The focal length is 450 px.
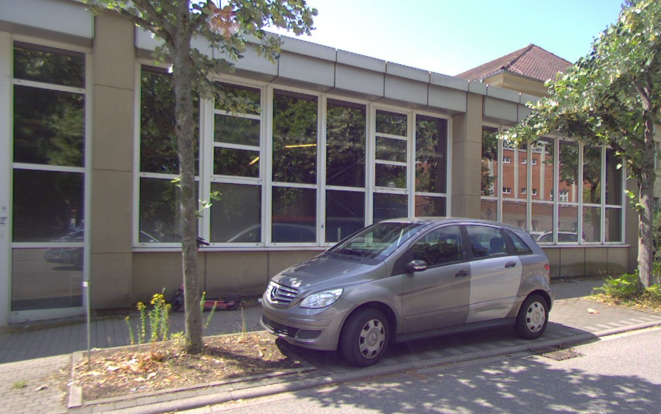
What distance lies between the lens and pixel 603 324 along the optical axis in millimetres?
6750

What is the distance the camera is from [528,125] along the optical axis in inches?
366

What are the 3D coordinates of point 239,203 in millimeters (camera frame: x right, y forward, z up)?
(-1719, 8801, 60)

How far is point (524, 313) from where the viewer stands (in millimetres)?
6091

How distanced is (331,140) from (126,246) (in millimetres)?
6228

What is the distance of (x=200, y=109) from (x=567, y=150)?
45.8ft

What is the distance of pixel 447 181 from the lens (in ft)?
36.3

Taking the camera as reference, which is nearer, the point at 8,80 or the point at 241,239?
the point at 8,80

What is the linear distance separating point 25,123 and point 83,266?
18.2 metres

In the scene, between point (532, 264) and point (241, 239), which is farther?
point (241, 239)

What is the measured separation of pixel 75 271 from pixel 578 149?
13.4 meters

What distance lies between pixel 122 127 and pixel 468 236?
586 cm

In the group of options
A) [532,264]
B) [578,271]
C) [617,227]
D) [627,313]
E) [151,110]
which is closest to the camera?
[532,264]

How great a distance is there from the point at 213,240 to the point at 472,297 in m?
4.96

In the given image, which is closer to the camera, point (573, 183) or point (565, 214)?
point (573, 183)

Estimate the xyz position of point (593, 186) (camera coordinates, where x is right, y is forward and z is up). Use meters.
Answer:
(9.44, 15.69, 0.72)

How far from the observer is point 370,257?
16.5ft

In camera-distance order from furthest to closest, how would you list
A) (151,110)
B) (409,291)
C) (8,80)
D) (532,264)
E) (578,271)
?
(578,271) > (151,110) > (8,80) > (532,264) > (409,291)

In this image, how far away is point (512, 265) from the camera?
19.4 feet

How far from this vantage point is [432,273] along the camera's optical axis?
5280 mm

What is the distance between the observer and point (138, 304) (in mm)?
7748

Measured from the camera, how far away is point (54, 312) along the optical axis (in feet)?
23.9

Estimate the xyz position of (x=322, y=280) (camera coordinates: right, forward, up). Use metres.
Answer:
(-0.08, 4.88, -0.77)
